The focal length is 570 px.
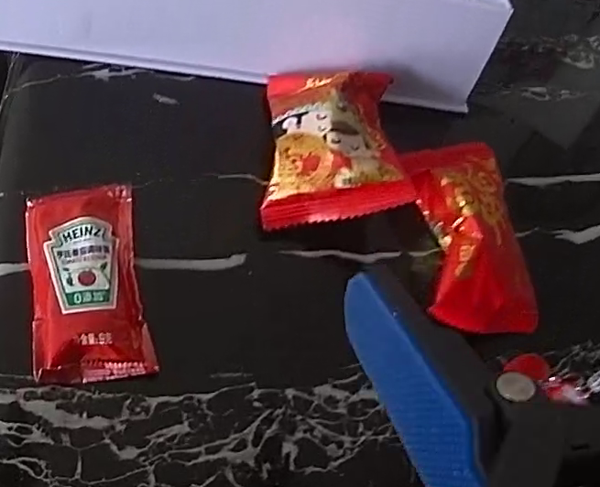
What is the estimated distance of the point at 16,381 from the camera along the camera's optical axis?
15.5 centimetres

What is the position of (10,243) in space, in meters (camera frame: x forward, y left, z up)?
(0.175, 0.098, -0.003)

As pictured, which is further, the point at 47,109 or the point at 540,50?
the point at 540,50

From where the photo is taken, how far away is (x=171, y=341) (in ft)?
0.57

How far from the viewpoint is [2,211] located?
0.18 meters

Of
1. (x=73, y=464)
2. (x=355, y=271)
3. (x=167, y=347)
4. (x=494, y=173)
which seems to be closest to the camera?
(x=73, y=464)

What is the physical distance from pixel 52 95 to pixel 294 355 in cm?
14.1

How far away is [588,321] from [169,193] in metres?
0.18

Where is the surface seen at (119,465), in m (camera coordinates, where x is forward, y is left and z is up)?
(0.152, 0.047, -0.068)

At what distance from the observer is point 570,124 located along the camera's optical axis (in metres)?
0.27

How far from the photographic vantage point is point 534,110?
26.7cm

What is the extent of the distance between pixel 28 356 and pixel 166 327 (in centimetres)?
4.4

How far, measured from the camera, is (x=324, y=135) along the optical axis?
19.2cm

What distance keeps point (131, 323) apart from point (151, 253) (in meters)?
0.03

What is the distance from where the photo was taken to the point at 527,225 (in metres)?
0.23

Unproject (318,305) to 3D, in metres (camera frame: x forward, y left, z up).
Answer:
(0.192, -0.007, -0.021)

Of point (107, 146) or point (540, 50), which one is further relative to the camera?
point (540, 50)

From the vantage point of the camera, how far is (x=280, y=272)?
19.5 cm

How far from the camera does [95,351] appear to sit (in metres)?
0.16

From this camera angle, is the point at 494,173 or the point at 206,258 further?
the point at 494,173

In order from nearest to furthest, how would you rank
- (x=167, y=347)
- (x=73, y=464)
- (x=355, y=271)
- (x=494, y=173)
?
(x=73, y=464)
(x=167, y=347)
(x=355, y=271)
(x=494, y=173)

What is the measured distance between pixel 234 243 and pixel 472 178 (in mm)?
91

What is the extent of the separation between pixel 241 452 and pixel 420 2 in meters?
0.17
